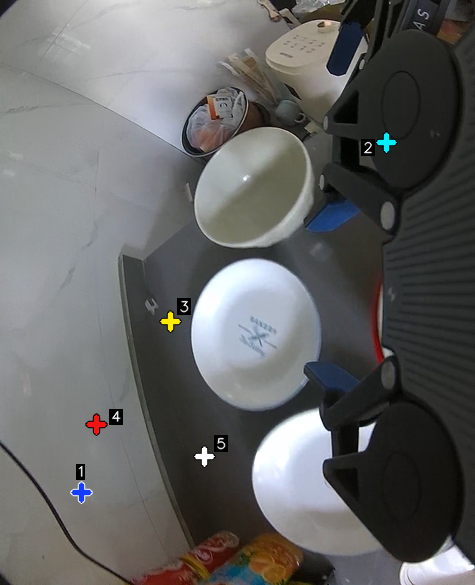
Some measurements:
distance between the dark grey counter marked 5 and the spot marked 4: 170 millimetres
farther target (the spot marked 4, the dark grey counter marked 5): The dark grey counter marked 5
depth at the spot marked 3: 436 millimetres
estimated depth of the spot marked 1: 238 millimetres
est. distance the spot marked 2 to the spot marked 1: 428 millimetres
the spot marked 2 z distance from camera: 54 millimetres
